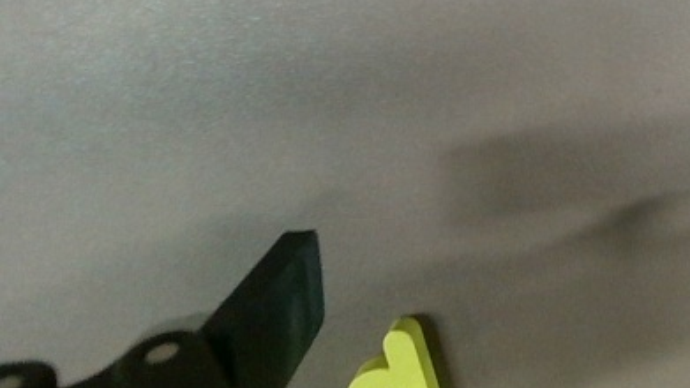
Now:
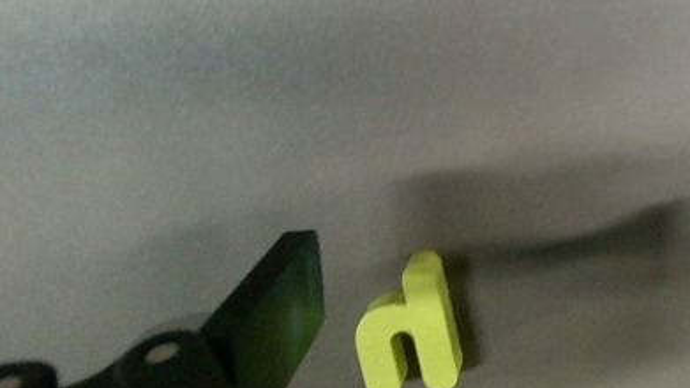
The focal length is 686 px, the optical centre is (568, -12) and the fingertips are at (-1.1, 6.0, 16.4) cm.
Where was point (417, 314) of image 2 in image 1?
[401, 378]
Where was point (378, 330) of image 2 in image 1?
out of view
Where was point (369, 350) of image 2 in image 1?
out of view
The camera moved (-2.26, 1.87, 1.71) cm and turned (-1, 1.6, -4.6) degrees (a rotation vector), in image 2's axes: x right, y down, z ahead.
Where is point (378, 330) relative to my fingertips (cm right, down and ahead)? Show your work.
Match in image 1: out of view, so can't triangulate
Depth by eye ≈ 16.5 cm
Right of the camera = (x − centre x) × depth / focal length = (378 − 568) × 16.5 / 686 = -4.6 cm
Down from the camera = (y − centre y) × depth / focal length = (330 − (-12)) × 16.5 / 686 = 8.2 cm
Offset = (right, down, depth) − fingertips = (-4.6, 8.2, 16.5) − (-1.1, 6.0, 16.4) = (-3.5, 2.2, 0.1) cm
Would closing now pinch that exact spot? no
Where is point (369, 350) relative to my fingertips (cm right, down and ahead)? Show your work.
Match in image 1: out of view, so can't triangulate
Depth by eye ≈ 16.6 cm
Right of the camera ≈ -4.9 cm
Down from the camera ≈ 8.9 cm
Offset = (right, down, depth) − fingertips = (-4.9, 8.9, 16.6) − (-1.1, 6.0, 16.4) = (-3.8, 2.9, 0.2) cm
Would closing now pinch that exact spot? no
